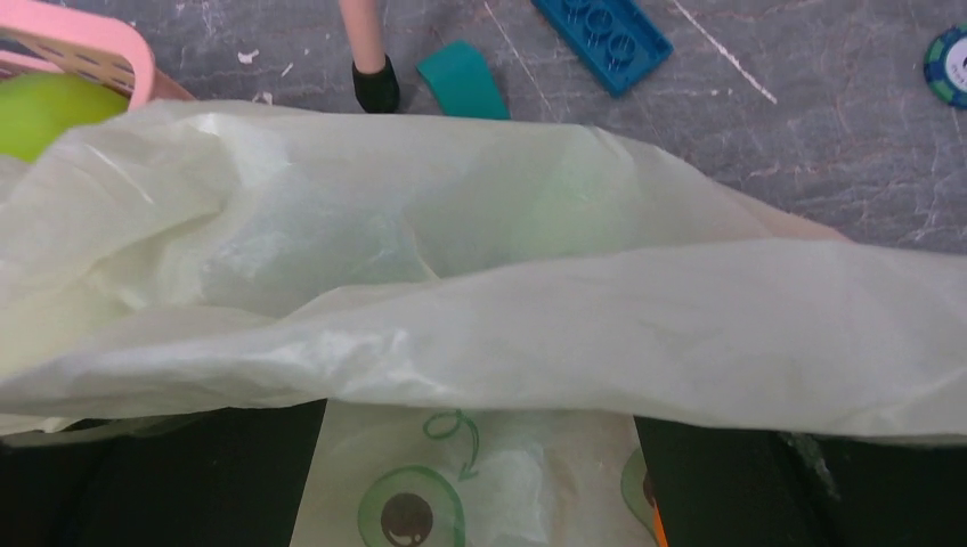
<question>If the end effector travels 2 in straight along where it's pointed, does it stop short of the green apple near 51,103? (yes/no)</question>
<answer>yes</answer>
<question>What side-to-side motion aligns the claw with the pink basket near 86,45?</question>
<answer>left by 5.0 in</answer>
<question>The pink basket near 86,45 — how far ahead of the fingertips along the approach axis?</question>
<answer>3.0 in</answer>
<question>Looking at the image, is the green apple near 51,103 situated on the gripper's left or right?</question>
<answer>left</answer>
